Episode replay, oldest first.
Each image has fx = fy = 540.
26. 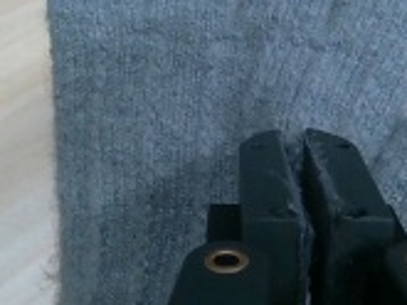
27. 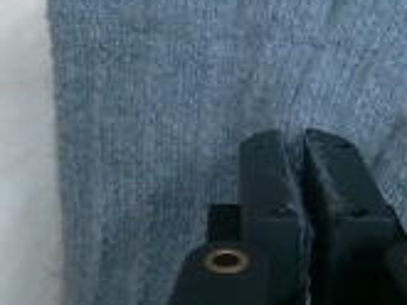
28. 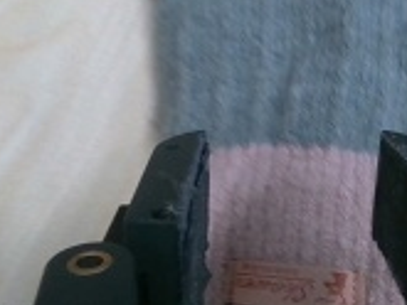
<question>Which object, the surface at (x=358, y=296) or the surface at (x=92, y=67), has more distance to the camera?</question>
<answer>the surface at (x=92, y=67)</answer>
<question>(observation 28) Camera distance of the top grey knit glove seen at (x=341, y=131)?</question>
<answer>around 157 millimetres</answer>
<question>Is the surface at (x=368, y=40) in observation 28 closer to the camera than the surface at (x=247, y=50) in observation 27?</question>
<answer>no</answer>
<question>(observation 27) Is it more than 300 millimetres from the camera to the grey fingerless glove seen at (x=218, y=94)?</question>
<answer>no</answer>
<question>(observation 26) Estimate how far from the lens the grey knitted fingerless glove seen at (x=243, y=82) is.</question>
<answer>around 136 millimetres</answer>
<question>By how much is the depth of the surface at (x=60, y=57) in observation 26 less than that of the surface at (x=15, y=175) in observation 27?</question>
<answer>33 millimetres</answer>
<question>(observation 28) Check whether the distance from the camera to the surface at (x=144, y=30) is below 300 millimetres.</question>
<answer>yes</answer>
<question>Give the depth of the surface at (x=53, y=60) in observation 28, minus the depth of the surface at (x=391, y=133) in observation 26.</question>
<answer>36 millimetres</answer>
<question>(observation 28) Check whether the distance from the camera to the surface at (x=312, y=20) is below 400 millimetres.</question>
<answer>yes</answer>
